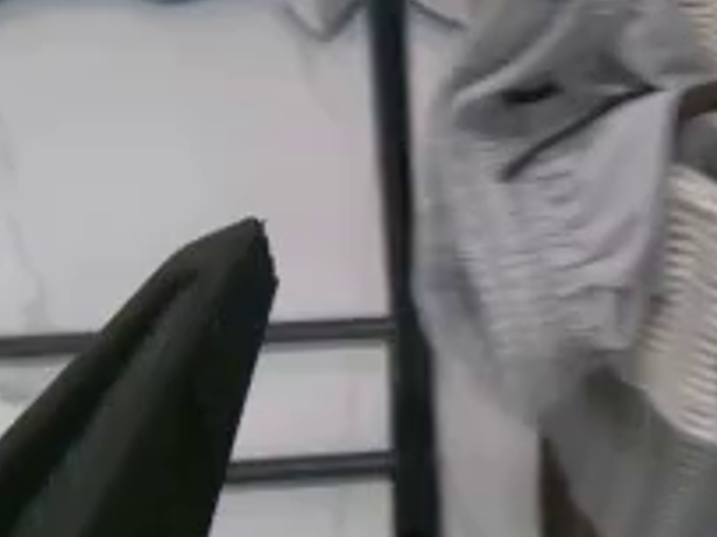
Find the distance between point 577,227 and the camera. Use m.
0.454 m
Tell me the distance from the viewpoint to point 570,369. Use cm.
50.0 cm
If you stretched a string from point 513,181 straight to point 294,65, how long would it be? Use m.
0.867 m
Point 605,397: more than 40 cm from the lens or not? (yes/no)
yes
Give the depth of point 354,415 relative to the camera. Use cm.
96.9 cm
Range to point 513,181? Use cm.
45.8 cm
